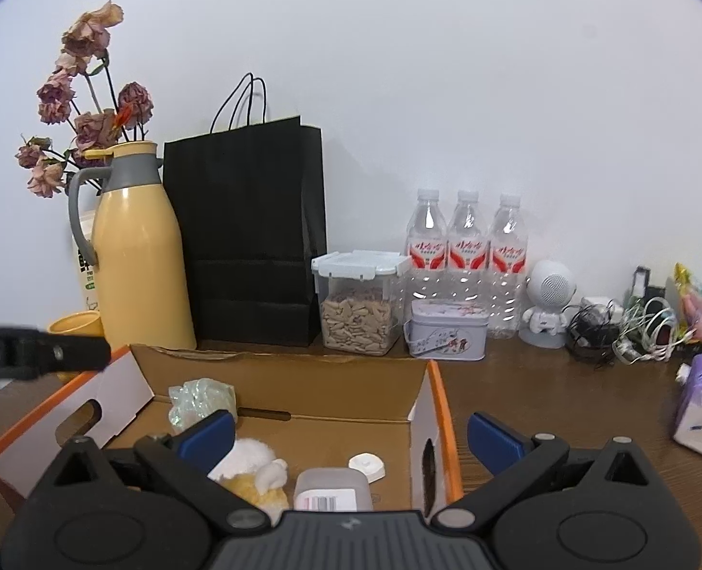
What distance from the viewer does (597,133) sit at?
46.4 cm

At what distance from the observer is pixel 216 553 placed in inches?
1.61

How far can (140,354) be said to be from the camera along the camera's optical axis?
1.124 feet

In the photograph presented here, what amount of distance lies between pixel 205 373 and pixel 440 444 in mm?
245

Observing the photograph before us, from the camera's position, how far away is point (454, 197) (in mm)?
543

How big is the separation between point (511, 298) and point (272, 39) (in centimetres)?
60.4

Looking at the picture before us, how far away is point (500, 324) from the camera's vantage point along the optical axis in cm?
52.3

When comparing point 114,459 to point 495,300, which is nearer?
point 114,459

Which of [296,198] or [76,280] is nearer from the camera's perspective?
[296,198]

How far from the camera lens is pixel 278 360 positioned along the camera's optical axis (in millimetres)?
323

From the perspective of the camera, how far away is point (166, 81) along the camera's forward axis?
57.1 cm

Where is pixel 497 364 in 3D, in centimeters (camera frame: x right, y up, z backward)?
(19.9, -10.4, -44.9)

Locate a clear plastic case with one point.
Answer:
(331, 488)

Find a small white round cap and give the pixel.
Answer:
(367, 463)

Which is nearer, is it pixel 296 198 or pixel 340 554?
pixel 340 554

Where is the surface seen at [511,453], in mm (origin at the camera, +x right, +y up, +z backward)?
(48, -49, -90)

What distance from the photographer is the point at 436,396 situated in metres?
0.251

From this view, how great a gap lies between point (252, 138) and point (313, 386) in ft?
1.148

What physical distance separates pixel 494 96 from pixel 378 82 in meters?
0.187
